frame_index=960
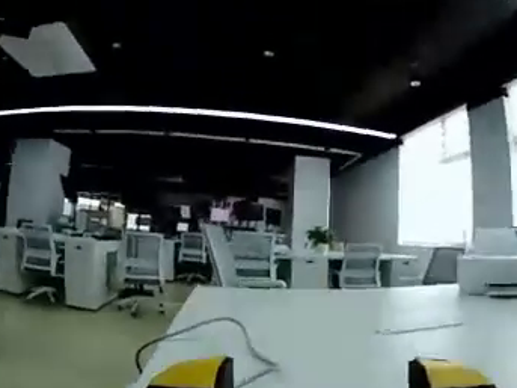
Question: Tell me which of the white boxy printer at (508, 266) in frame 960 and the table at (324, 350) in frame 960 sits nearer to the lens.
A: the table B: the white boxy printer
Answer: A

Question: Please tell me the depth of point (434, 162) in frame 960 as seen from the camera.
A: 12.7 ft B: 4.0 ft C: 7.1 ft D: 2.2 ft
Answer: A

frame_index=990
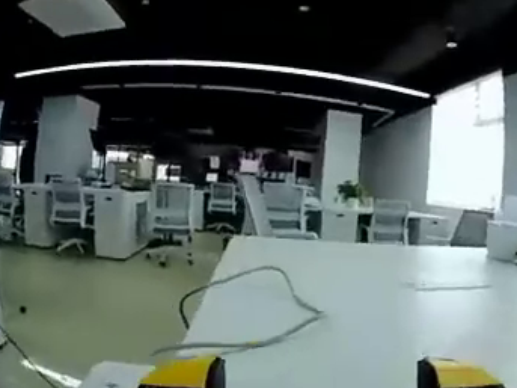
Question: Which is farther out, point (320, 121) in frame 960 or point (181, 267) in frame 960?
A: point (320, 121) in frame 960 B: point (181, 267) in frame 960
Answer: B

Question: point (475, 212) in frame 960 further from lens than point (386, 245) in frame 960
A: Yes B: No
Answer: B

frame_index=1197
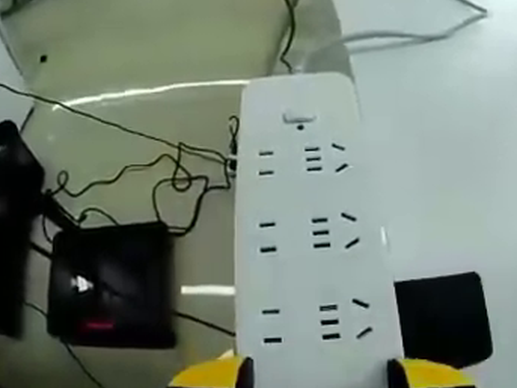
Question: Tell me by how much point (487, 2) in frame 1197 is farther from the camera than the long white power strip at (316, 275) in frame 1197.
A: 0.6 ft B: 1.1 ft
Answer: A

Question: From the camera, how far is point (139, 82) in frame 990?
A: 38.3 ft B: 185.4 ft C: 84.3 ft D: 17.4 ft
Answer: D

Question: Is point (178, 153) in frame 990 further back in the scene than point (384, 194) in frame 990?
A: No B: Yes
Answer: A

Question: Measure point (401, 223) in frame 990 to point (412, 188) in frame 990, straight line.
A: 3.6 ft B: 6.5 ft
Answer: B

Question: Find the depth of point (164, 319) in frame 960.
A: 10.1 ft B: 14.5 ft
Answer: A

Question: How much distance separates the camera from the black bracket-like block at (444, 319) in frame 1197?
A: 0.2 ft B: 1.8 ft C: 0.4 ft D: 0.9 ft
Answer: C

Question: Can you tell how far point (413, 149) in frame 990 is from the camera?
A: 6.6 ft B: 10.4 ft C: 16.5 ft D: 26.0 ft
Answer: C

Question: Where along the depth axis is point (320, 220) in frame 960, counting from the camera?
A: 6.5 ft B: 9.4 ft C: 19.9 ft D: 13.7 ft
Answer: C

